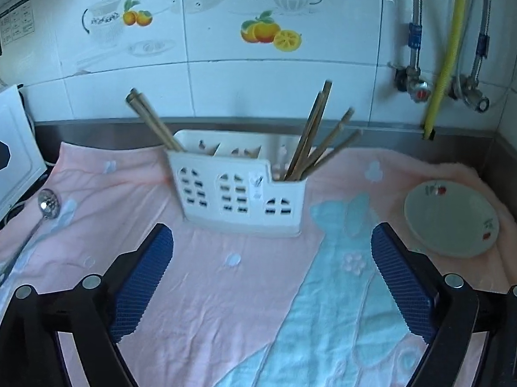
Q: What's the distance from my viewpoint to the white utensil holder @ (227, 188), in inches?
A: I'd say 14.2 in.
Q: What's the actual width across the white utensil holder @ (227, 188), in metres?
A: 0.186 m or so.
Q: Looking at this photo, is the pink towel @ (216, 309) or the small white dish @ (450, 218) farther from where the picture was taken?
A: The small white dish is the more distant one.
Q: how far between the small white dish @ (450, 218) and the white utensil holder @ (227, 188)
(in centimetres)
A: Roughly 38.3 cm in a straight line.
